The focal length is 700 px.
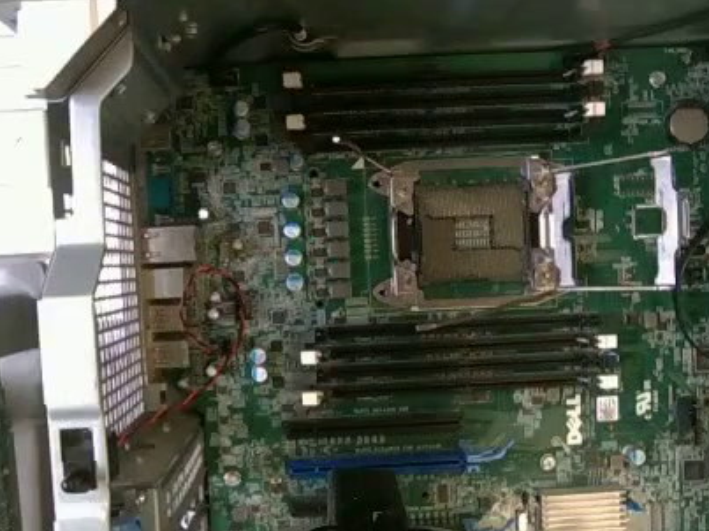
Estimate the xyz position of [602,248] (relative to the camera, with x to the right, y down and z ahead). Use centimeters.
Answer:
(12.9, -0.8, 37.2)

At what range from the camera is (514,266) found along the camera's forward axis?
364mm

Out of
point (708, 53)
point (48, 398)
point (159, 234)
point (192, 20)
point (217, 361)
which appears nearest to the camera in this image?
point (48, 398)

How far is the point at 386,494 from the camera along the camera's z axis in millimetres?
135

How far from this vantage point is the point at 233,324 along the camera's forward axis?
1.168 ft

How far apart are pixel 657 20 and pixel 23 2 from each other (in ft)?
0.923

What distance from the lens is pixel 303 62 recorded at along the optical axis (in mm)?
358

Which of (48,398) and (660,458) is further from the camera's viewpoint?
(660,458)

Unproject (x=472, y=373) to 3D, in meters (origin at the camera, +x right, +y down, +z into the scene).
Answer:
(0.061, 0.057, 0.364)

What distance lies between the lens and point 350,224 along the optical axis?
362mm

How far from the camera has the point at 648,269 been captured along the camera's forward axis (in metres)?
0.374

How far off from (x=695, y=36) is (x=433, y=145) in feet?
0.468

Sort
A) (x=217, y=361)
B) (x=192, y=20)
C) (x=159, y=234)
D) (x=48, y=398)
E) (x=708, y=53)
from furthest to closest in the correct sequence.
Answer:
(x=708, y=53) → (x=217, y=361) → (x=159, y=234) → (x=192, y=20) → (x=48, y=398)

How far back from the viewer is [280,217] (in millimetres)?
359

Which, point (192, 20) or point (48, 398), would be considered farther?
point (192, 20)

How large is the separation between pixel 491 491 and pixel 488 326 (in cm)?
8.9

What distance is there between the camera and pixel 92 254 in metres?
0.213

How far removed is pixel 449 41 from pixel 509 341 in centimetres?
15.6

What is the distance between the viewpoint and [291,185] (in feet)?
1.179

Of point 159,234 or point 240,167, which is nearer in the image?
point 159,234

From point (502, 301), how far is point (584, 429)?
0.271ft

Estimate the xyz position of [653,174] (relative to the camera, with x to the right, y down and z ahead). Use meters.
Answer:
(0.156, -0.047, 0.374)

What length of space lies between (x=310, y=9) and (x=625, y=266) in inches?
8.26
